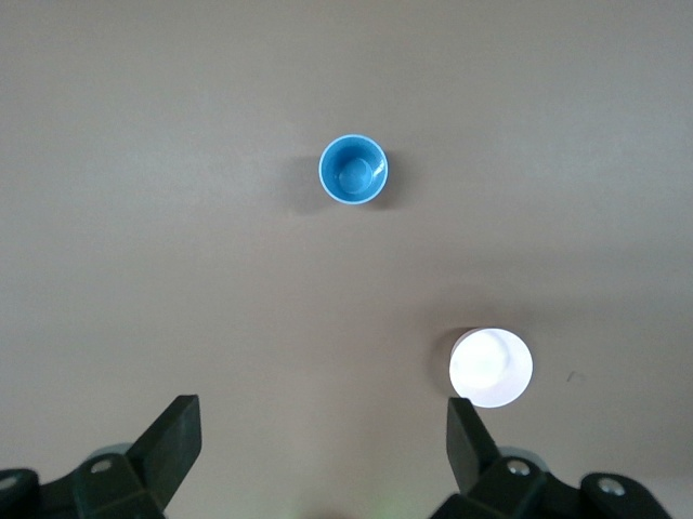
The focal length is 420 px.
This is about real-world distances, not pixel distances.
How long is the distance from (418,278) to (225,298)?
0.961 ft

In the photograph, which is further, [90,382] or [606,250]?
[90,382]

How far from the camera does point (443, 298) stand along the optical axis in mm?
632

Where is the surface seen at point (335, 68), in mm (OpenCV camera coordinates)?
(-21, -276, 588)

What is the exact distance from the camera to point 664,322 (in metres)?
0.63

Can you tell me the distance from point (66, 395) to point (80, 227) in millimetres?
272

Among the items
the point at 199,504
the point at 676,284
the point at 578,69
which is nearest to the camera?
the point at 578,69

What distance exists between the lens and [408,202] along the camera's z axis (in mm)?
613

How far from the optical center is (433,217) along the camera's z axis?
61.5 cm

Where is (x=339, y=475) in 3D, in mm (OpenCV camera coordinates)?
(-17, 341, 674)

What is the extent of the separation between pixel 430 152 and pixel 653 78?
0.33 meters

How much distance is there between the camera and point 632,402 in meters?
0.65

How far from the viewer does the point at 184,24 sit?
1.915 ft

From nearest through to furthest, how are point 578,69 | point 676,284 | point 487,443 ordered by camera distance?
point 487,443 < point 578,69 < point 676,284

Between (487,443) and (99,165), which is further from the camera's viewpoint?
(99,165)

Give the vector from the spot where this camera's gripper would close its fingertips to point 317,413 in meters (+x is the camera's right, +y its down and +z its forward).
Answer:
(-0.040, 0.174, 0.496)

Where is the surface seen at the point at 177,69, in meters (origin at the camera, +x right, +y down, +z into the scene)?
(-0.246, -0.277, 0.592)

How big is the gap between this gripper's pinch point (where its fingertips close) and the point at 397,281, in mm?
474

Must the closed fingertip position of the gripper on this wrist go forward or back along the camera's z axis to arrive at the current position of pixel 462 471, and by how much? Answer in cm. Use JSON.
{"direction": "back", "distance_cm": 3.4}

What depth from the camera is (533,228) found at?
61.4 centimetres

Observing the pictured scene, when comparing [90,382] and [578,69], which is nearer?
[578,69]

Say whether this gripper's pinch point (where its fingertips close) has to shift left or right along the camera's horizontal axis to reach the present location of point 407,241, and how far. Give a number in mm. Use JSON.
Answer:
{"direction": "right", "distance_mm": 96}

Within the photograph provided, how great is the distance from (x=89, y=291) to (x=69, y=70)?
0.32m

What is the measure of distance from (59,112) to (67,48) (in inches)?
3.58

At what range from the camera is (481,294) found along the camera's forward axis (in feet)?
2.07

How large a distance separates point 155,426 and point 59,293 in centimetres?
64.6

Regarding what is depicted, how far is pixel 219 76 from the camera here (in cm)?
59.2
